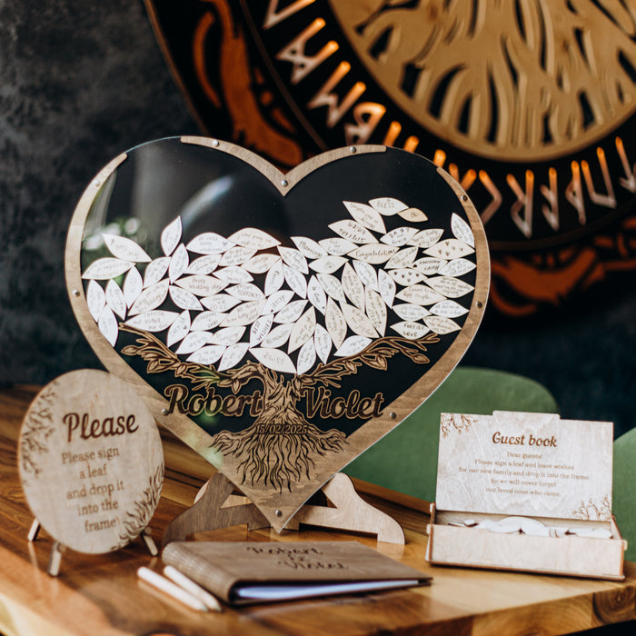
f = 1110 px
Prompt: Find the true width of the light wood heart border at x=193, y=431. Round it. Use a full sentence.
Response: From the image, the width of the light wood heart border at x=193, y=431 is estimated at 39cm.

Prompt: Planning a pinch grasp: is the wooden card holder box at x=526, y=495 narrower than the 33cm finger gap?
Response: yes

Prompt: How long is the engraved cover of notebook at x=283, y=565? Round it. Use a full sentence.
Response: The longest visible dimension of the engraved cover of notebook at x=283, y=565 is 23cm.

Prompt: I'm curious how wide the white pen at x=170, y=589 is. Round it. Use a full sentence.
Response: From the image, the width of the white pen at x=170, y=589 is estimated at 1cm.

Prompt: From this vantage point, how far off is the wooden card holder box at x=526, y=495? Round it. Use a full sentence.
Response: The estimated depth of the wooden card holder box at x=526, y=495 from the camera is 108cm.

